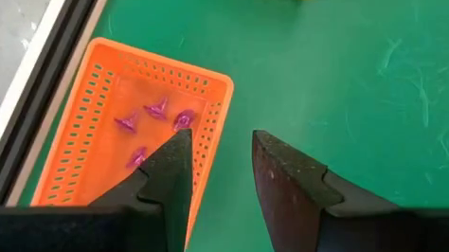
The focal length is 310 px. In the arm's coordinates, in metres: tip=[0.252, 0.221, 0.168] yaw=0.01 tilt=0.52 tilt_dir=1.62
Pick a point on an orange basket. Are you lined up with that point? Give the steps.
Orange basket: at (127, 129)
Going straight down, the gripper lands at: (215, 141)
Error right in the picture ≈ -0.076 m
Error up in the picture ≈ 0.011 m
Picture right, in the arm's axes = (cos(yaw), sin(yaw)) = (cos(0.01), sin(0.01)) = (1.000, 0.010)
Picture up, in the arm's axes = (-sin(yaw), cos(yaw)) = (-0.010, 1.000)
Move = error right · picture right + error up · picture up = -0.076 · (1.000, 0.010) + 0.011 · (-0.010, 1.000) = (-0.076, 0.010) m
New position = tip + move = (0.252, 0.221) + (-0.076, 0.010) = (0.176, 0.231) m
Distance to move = √((-0.076)² + 0.010²) = 0.077 m
Lined up (within 0.02 m)? 0.077 ≥ 0.02, so no
